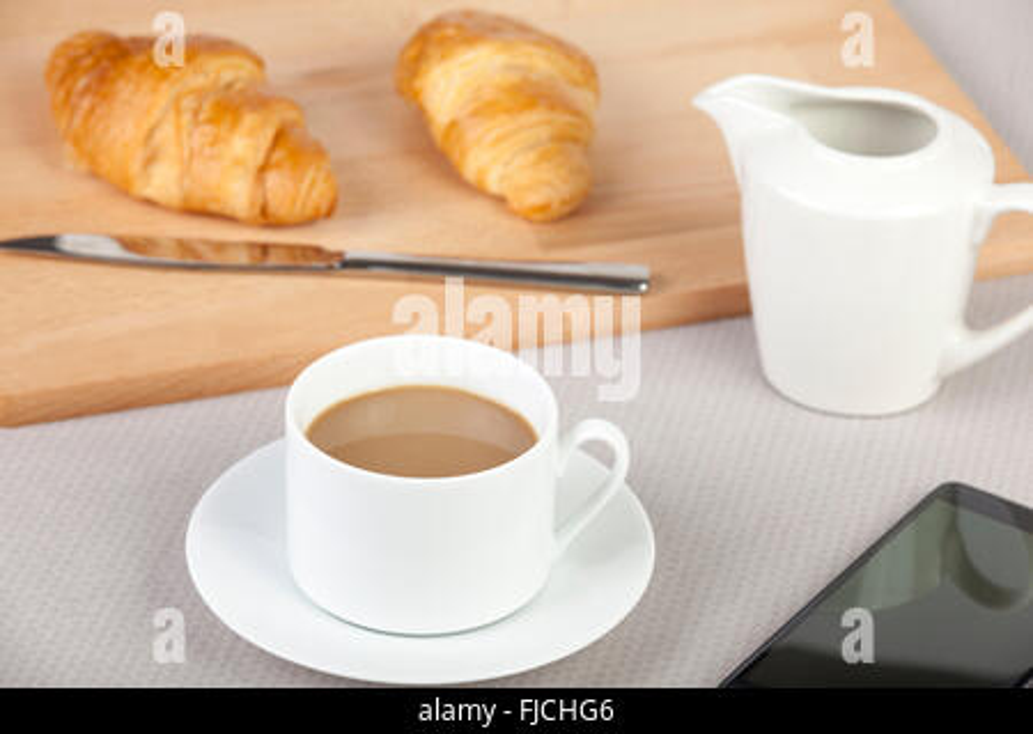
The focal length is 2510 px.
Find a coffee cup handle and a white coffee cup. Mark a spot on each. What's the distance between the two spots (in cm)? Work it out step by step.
Coffee cup handle: at (604, 489), depth: about 80.8 cm
White coffee cup: at (435, 517), depth: about 76.4 cm
Gap across the image: about 5.4 cm
Depth gap = 80.8 - 76.4 = 4.4 cm
Straight-line distance = sqrt(gap across the image^2 + depth gap^2) = sqrt(5.4^2 + 4.4^2) = 7.0 cm
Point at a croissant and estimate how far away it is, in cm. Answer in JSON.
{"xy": [189, 129], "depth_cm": 102.2}
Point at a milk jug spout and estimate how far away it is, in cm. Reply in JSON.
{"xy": [754, 108], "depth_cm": 90.6}
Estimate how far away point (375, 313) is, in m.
0.96
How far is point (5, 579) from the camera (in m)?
0.83
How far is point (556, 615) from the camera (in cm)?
79.2
